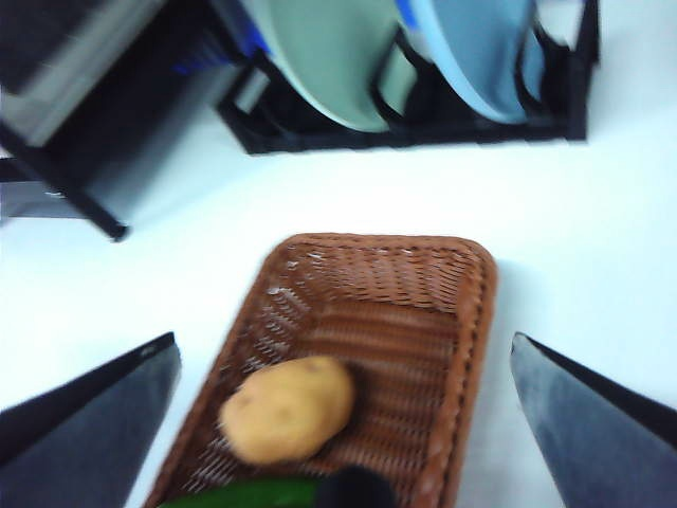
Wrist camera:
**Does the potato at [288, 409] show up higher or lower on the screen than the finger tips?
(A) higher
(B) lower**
(B)

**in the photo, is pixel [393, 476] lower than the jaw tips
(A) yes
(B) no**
(A)

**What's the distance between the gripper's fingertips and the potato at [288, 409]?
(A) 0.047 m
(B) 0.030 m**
(A)

